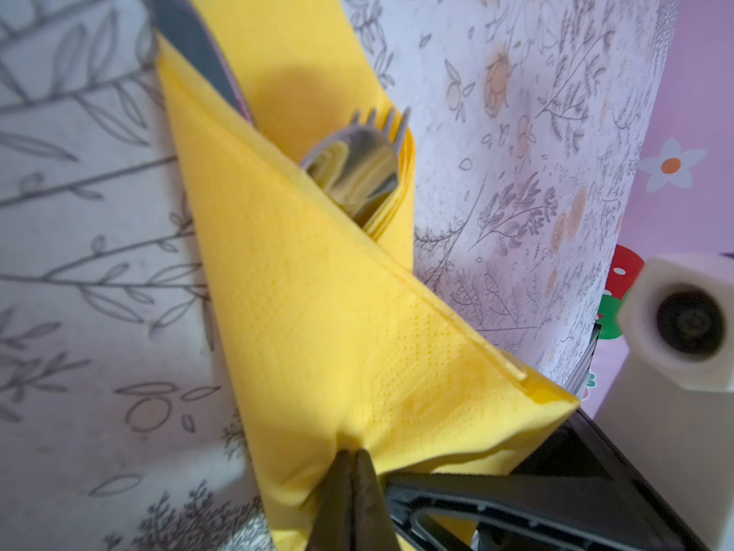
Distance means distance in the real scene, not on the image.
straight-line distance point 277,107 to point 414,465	100 mm
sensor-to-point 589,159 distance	241 mm
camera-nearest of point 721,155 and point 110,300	point 110,300
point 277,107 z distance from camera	63 mm
